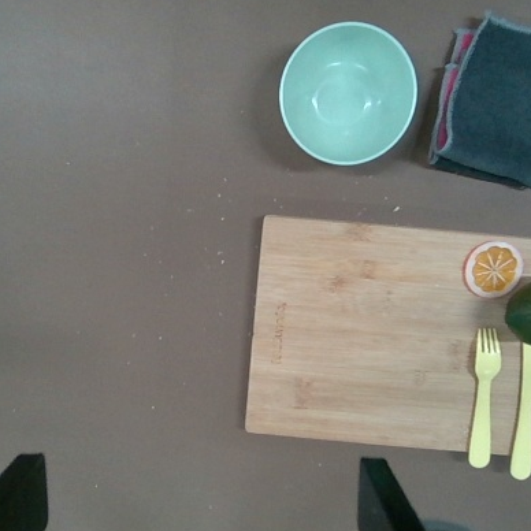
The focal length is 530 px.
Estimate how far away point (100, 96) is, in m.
0.520
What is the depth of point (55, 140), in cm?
53.1
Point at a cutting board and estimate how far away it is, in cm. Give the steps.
Pixel: (368, 319)
Endpoints: (409, 446), (427, 230)
Size in pixels = sqrt((427 - 409)**2 + (446 - 230)**2) = 217 px
Physical size ~ 23.5 cm
Distance = focal length * physical size / size in pixels = 530 * 23.5 / 217 = 57.4 cm
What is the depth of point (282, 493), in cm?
60.7
